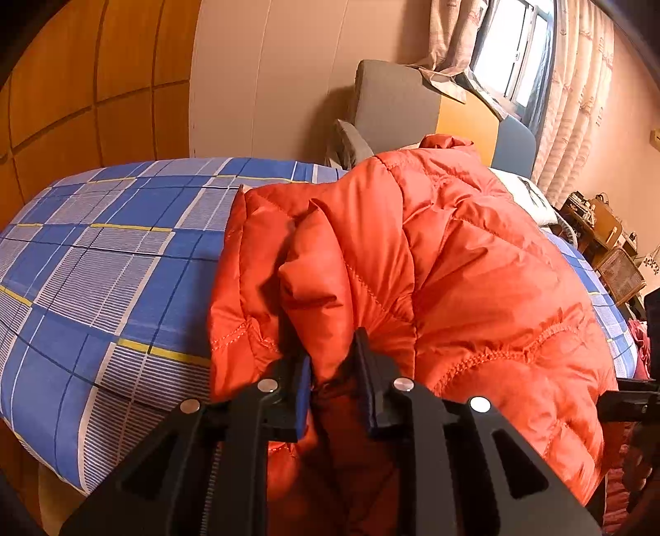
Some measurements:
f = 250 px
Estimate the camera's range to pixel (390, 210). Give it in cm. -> 12.0 cm
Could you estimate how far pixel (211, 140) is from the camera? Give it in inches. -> 49.2 in
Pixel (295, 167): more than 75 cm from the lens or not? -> no
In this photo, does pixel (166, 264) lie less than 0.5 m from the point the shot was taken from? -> yes
